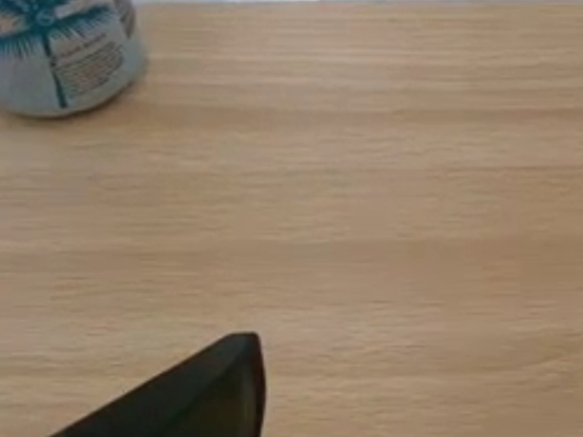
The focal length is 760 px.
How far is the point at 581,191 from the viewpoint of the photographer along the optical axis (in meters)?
0.242

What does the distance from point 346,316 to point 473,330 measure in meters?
0.038

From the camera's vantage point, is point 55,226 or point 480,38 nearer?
point 55,226

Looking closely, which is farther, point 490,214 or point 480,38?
point 480,38

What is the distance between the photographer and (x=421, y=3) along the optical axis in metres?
0.298

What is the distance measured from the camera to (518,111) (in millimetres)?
263

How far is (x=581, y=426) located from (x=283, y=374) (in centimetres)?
8.5

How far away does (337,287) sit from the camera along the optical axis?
231mm

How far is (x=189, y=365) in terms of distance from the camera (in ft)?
0.315

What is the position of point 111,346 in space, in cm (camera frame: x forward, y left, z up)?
(22.8, 5.0, -3.7)

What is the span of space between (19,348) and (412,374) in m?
0.112

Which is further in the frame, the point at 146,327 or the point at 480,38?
the point at 480,38

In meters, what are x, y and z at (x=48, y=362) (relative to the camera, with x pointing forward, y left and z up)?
(0.227, 0.067, -0.041)

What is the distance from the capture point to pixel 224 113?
275 millimetres

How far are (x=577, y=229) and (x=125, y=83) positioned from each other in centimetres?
16.4

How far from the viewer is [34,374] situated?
0.225m

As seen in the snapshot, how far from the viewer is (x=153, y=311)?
233 millimetres
